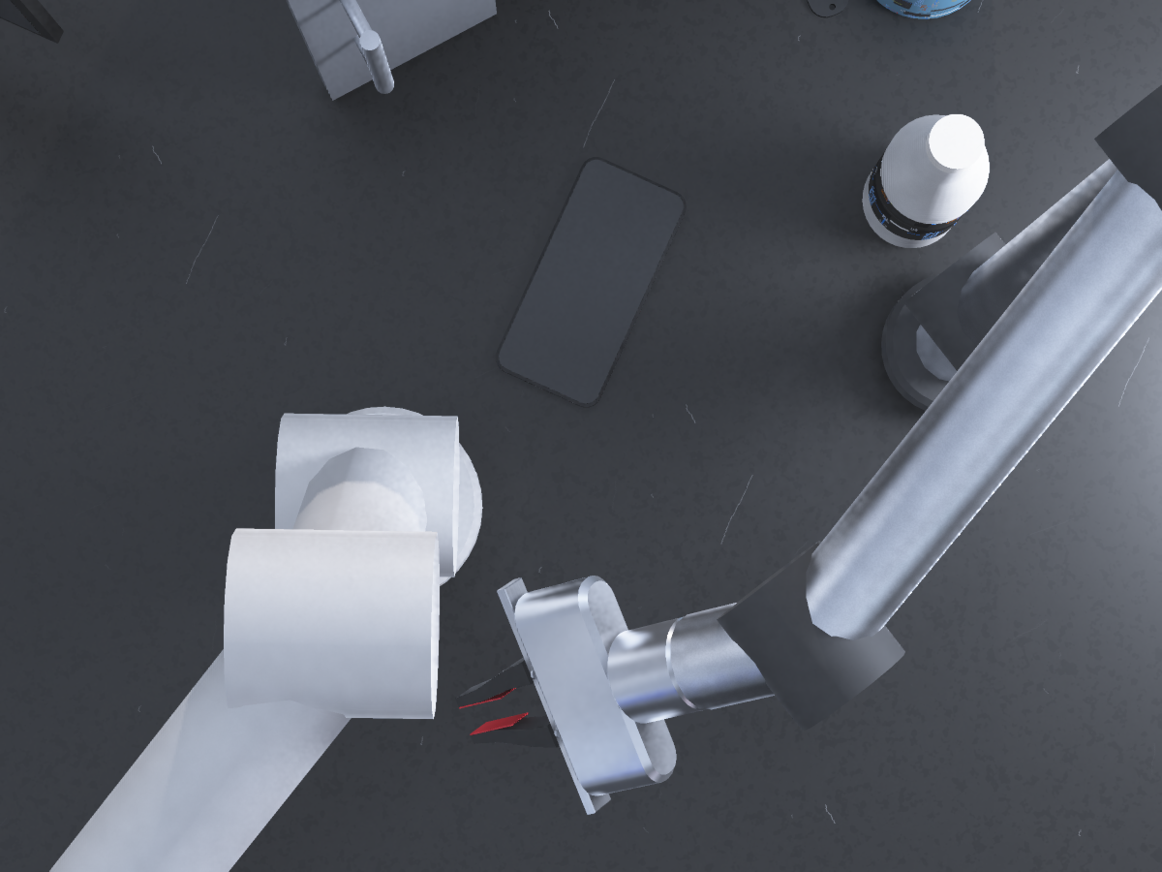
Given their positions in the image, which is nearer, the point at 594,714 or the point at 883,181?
the point at 594,714

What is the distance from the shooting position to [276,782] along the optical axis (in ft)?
4.994

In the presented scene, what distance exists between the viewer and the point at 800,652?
1556 mm

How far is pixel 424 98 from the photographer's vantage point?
6.400 ft

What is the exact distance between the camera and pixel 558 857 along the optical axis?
1.922 m

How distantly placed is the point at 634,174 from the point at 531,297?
0.099 metres

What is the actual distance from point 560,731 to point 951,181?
381 millimetres

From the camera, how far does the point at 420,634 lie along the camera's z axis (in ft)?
4.873

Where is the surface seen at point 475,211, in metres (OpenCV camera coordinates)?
(-0.065, -0.138, 1.946)

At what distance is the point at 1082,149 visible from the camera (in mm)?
1950

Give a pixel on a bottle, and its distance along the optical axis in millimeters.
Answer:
(926, 179), 1772 millimeters

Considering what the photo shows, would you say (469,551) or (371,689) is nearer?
(371,689)

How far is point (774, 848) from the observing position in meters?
1.923

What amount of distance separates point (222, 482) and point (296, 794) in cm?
19.6

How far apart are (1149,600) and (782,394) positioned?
10.11 inches

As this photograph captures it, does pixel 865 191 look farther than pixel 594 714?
Yes

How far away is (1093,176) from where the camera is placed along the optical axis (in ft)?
4.955

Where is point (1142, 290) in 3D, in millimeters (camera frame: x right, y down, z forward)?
(256, -66, 1439)
